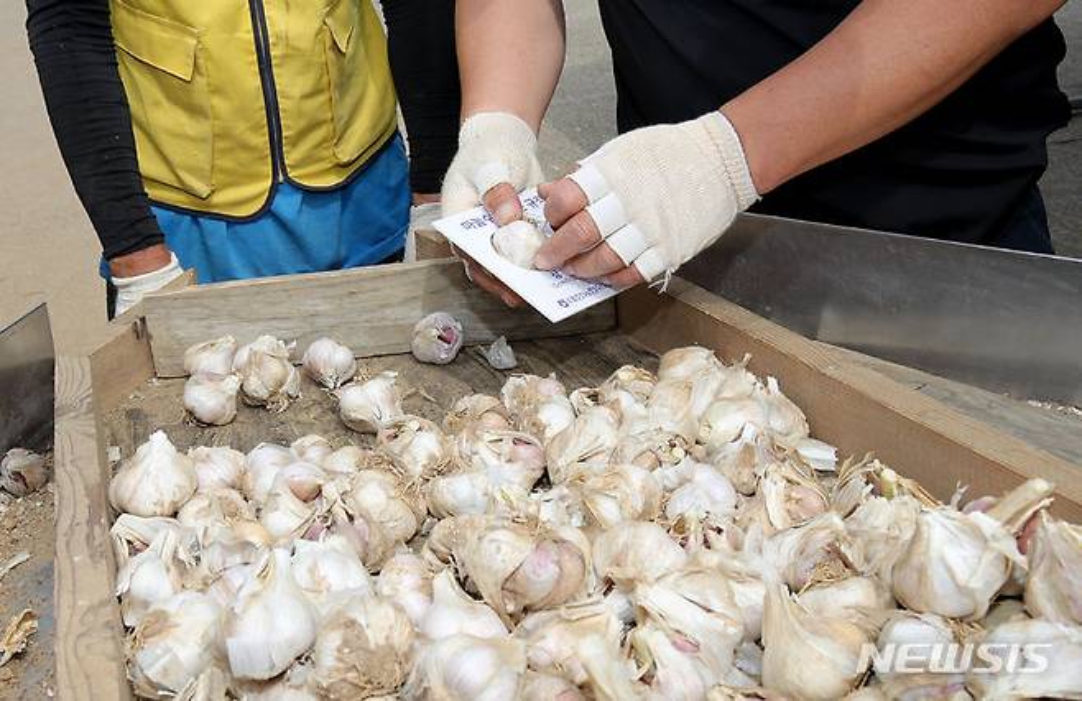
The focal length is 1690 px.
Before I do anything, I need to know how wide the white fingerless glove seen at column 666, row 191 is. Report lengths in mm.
117 millimeters.

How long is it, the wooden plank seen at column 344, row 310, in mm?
441 millimeters.

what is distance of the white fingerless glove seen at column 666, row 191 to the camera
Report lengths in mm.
1443 millimeters.

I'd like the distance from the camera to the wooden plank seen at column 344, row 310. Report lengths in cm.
159.5 centimeters.

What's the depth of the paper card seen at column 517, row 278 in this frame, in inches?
58.0 inches.

